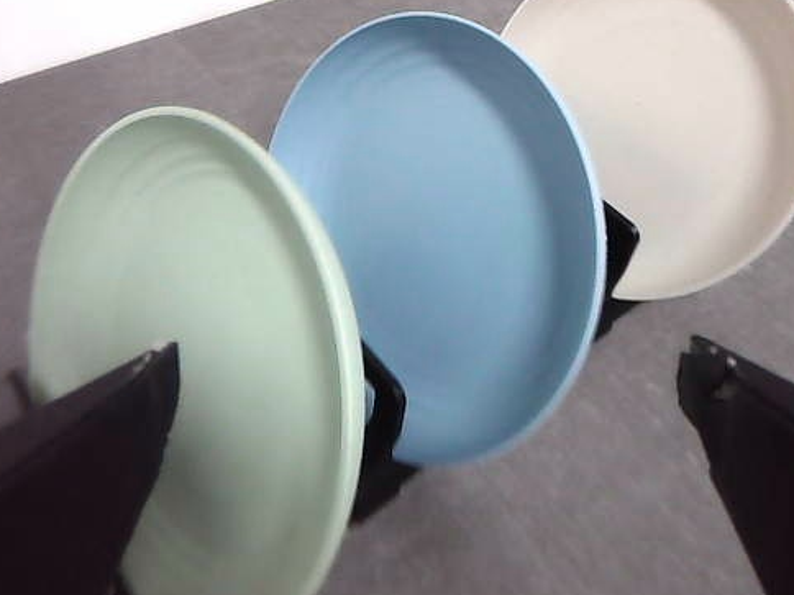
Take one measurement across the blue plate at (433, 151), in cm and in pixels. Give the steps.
Real size ≈ 19.9 cm
Edge pixels: (377, 22), (539, 421)
Size in pixels = √((539 − 377)² + (421 − 22)²) = 431 px
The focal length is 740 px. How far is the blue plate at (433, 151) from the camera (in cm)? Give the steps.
Distance = focal length × real size ÷ size in pixels = 740 × 19.9 ÷ 431 = 34.2 cm
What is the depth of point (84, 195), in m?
0.32
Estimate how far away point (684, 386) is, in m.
0.14
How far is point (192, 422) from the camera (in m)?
0.28
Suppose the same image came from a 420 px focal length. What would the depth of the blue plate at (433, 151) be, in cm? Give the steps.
Distance = focal length × real size ÷ size in pixels = 420 × 19.9 ÷ 431 = 19.4 cm
